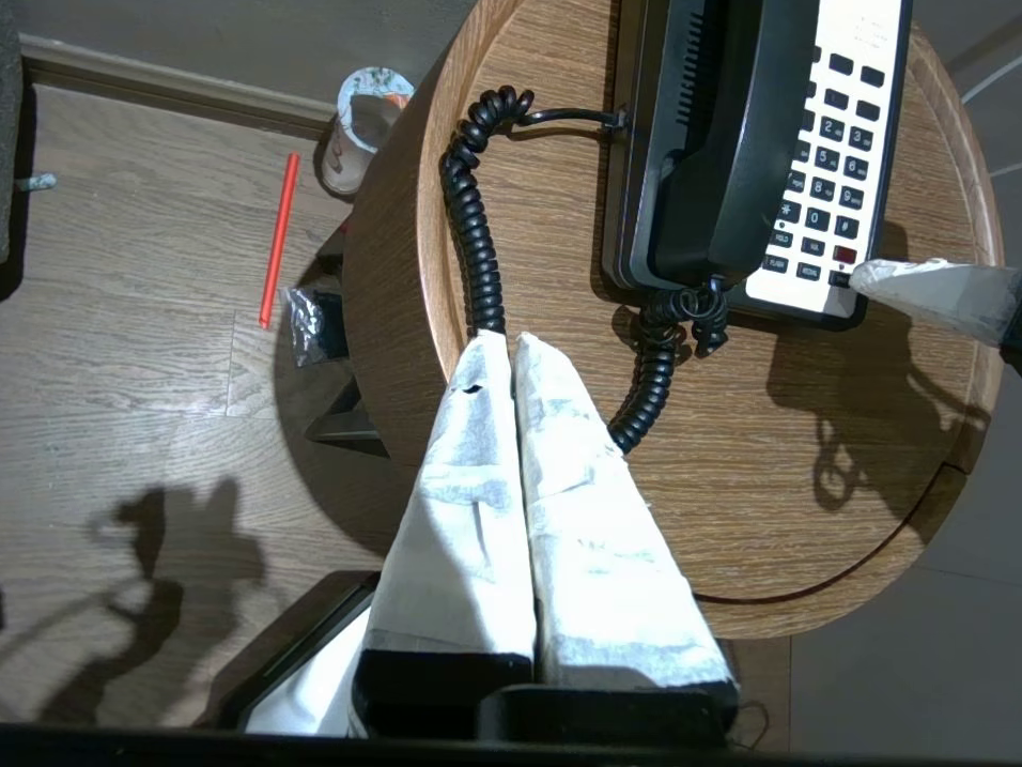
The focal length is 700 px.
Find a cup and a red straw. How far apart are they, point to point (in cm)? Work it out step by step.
Cup: pixel (368, 116), depth ≈ 78.2 cm
Red straw: pixel (279, 238), depth ≈ 90.9 cm
Gap across the image ≈ 17.1 cm
Depth gap = 90.9 − 78.2 = 12.7 cm
Total distance = √(gap across the image² + depth gap²) = √(17.1² + 12.7²) = 21.3 cm
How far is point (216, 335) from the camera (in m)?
0.873
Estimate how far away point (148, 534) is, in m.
0.832
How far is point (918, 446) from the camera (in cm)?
43.7
